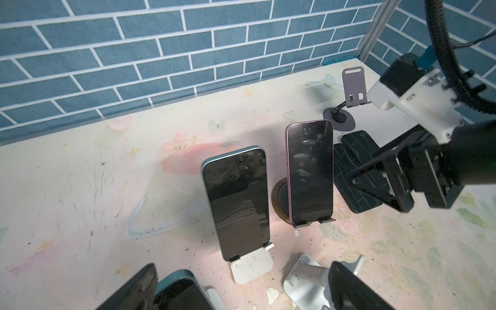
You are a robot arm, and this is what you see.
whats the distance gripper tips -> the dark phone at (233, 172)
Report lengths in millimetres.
Roughly 95 millimetres.
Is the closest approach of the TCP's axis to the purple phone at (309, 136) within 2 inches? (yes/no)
No.
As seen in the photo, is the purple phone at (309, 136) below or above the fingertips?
Above.
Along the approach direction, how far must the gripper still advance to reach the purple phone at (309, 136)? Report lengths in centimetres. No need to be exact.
Roughly 17 centimetres.
